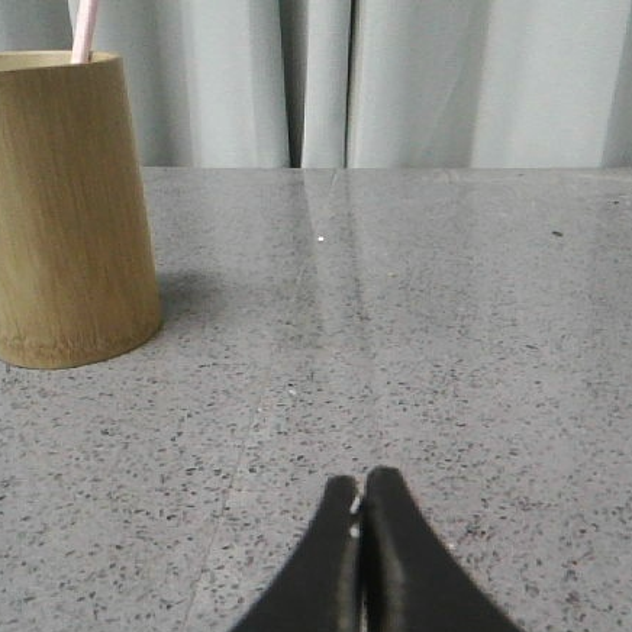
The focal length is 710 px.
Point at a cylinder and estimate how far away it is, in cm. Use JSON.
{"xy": [44, 202], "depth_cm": 29.1}
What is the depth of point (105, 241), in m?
0.310
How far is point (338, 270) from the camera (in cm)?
43.3
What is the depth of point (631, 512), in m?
0.236
